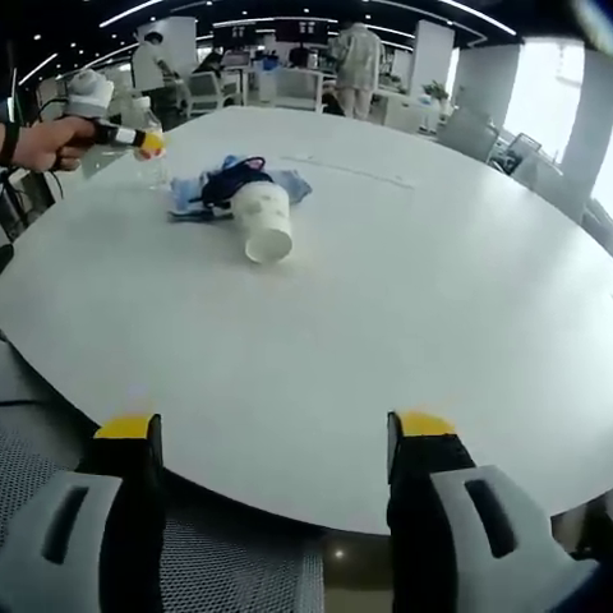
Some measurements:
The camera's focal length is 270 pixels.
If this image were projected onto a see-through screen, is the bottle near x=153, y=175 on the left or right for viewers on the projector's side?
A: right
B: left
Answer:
B
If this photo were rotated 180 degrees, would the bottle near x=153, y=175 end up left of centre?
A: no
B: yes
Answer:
A
